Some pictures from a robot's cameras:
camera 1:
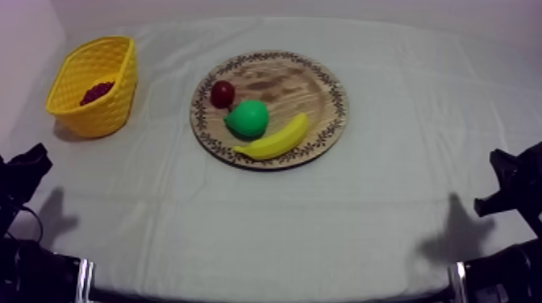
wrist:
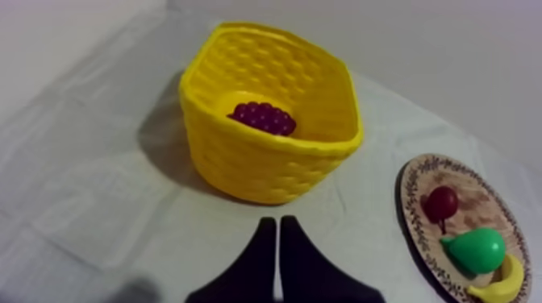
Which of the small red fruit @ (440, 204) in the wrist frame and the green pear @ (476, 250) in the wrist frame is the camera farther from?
small red fruit

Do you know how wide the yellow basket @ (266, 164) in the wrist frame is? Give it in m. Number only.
0.182

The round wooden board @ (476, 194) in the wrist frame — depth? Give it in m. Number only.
0.483

